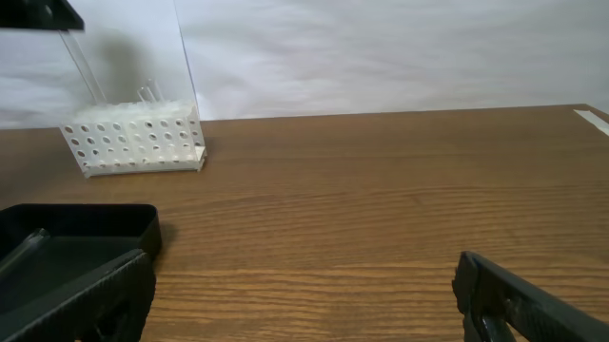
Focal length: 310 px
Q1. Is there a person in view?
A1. No, nobody is visible.

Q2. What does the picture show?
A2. A mostly empty wooden table with a white holed rack and a black open container on its left side, seen past dark gripper parts.

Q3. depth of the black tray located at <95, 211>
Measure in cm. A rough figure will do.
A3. ~34 centimetres.

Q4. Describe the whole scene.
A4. A brown wood-grain tabletop stands in front of a plain white backdrop, with most of its surface clear. On the left are a white rack full of holes and a black open container, and a blurry dark object pokes in at the top left corner. Dark gripper fingers reach in from the two lower corners.

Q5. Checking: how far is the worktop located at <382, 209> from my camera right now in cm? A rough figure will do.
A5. ~38 centimetres.

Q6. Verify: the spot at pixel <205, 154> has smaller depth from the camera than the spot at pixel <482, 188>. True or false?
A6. False.

